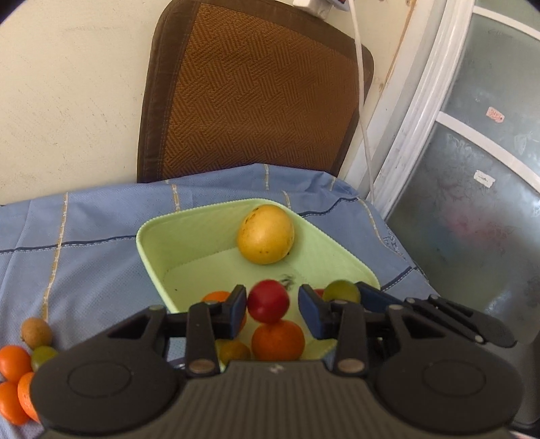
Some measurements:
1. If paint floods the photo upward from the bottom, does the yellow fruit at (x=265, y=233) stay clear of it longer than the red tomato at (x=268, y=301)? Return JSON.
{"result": "yes"}
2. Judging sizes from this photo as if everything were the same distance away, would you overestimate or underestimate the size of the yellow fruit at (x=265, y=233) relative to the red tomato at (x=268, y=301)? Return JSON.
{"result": "underestimate"}
